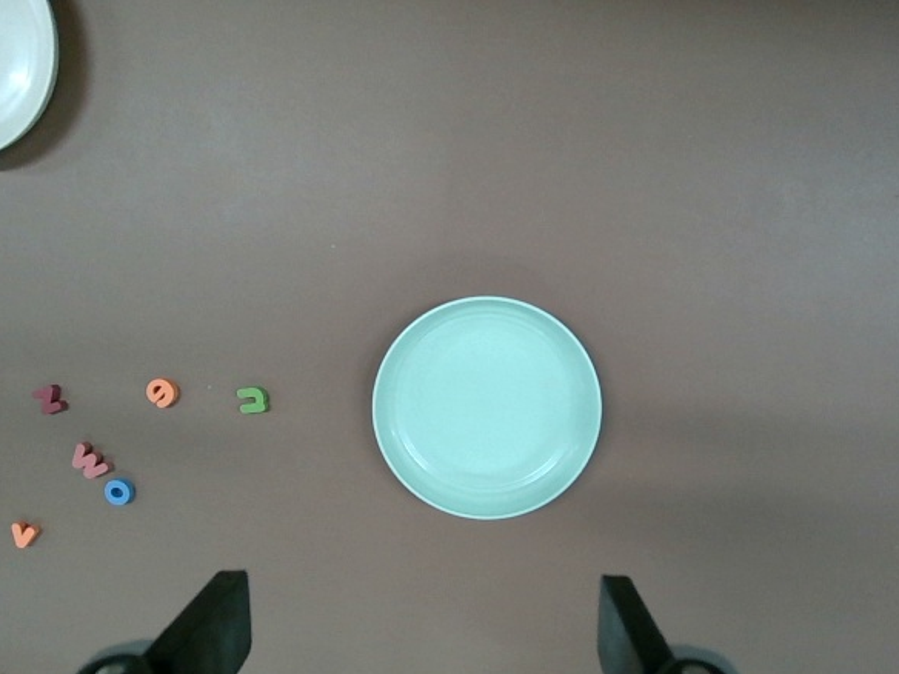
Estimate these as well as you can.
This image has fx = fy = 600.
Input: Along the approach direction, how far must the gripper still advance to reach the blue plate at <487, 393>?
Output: About 36.9 centimetres.
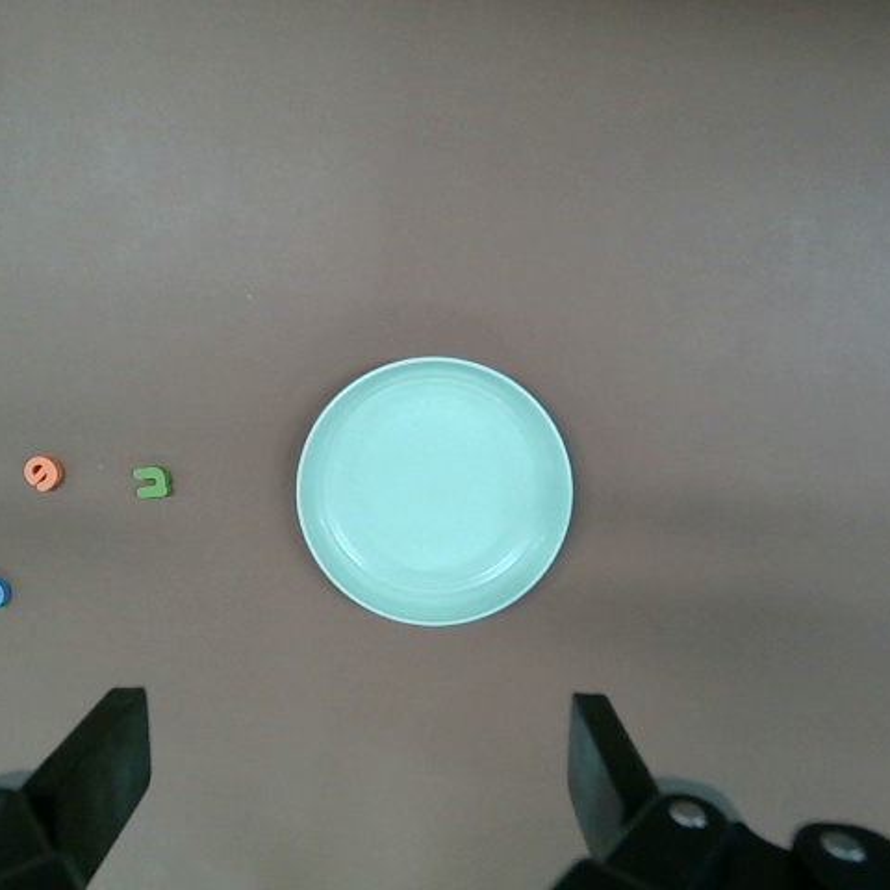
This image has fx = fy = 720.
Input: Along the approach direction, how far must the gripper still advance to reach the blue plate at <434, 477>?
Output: About 37.0 centimetres.
